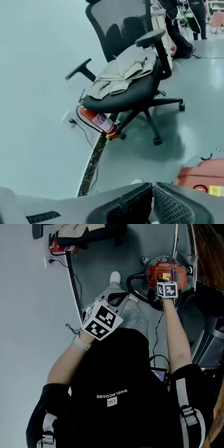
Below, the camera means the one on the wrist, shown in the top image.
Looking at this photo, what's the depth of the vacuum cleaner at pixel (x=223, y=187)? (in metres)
0.094 metres

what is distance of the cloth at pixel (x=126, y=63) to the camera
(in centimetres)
63.3 centimetres

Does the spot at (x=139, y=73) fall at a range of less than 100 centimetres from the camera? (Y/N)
Y

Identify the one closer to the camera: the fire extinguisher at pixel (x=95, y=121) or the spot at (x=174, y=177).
the spot at (x=174, y=177)

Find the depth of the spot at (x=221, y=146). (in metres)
0.391 metres

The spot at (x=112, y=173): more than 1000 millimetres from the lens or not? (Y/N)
N

